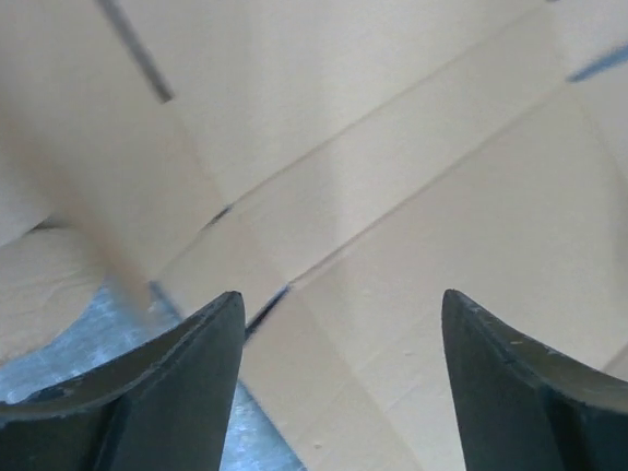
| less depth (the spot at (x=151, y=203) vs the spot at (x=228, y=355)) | The spot at (x=228, y=355) |
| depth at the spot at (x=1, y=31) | 19.3 centimeters |
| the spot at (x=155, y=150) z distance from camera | 23.1 centimeters |
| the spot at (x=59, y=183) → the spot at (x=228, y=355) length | 12.1 centimeters |
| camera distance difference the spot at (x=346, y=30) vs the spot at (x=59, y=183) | 6.6 centimeters |
